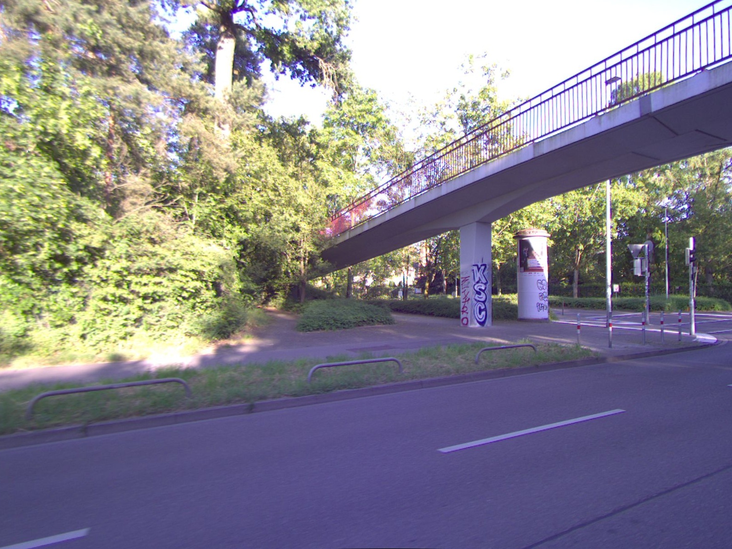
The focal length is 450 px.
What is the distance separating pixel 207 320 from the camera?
42.3ft

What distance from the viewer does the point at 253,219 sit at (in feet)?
68.0

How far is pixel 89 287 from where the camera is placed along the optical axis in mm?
11076

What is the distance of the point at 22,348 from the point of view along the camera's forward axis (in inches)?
401

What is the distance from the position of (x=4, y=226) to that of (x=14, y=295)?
5.28ft

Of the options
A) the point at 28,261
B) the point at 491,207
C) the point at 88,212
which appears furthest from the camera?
the point at 491,207

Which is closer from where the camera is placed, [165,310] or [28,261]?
[28,261]

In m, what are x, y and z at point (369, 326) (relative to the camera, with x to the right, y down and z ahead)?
(0.14, 1.75, 15.62)

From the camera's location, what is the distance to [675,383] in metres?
7.15

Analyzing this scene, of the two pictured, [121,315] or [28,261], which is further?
[121,315]

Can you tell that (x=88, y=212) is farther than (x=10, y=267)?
Yes

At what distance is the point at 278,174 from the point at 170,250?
757 centimetres

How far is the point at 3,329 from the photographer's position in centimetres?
1020

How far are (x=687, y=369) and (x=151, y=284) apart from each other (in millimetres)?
11909

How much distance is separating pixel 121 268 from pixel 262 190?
7.80m

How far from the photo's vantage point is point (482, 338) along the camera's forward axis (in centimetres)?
1133

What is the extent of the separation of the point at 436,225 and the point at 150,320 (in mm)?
11648

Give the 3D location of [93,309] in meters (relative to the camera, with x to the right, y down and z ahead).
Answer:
(-6.31, 0.78, 10.86)

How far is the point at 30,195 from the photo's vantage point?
8.96 m

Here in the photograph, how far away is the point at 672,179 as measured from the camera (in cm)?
4090

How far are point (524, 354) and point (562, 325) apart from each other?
7447mm

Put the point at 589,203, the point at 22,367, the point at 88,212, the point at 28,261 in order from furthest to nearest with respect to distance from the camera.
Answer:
the point at 589,203, the point at 88,212, the point at 28,261, the point at 22,367

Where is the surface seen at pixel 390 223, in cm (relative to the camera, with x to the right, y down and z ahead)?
(116, -223, 2032)
